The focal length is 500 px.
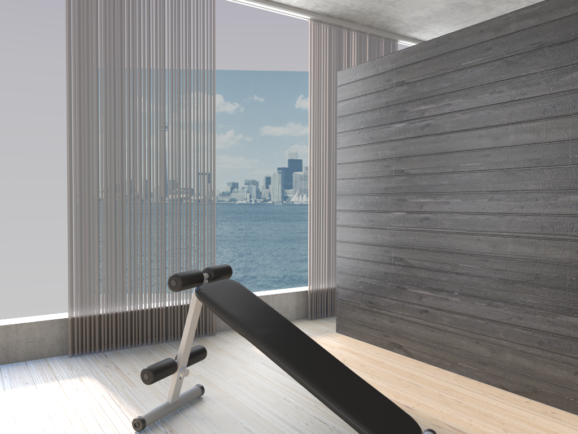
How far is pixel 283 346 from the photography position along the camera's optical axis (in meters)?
2.17

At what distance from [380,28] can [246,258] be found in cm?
2901

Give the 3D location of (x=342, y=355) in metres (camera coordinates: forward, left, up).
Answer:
(3.53, -0.38, -0.97)

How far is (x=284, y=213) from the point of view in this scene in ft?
109

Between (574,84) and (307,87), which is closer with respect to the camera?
(574,84)

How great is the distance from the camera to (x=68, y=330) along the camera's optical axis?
11.3 ft

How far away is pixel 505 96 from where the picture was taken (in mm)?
2843

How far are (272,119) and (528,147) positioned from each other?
31.1 metres

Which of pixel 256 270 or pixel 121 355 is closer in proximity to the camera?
pixel 121 355

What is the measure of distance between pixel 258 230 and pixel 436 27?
28766mm

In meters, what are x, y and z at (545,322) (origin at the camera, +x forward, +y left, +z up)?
(2.66, -1.37, -0.56)

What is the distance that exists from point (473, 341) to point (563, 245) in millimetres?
814

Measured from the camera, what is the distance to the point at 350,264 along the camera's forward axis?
13.1 ft

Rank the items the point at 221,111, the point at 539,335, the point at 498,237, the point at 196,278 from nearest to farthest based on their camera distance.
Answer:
the point at 196,278
the point at 539,335
the point at 498,237
the point at 221,111

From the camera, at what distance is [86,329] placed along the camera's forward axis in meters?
3.53

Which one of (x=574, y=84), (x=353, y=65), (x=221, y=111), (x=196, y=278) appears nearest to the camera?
(x=196, y=278)

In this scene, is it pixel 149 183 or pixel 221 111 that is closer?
pixel 149 183

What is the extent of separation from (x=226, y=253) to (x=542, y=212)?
3110cm

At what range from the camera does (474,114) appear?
301 cm

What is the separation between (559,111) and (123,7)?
293cm

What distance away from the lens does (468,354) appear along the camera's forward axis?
3.07 m

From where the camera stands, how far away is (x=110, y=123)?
358 centimetres

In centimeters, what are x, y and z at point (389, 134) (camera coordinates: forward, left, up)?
(361, -73, 60)
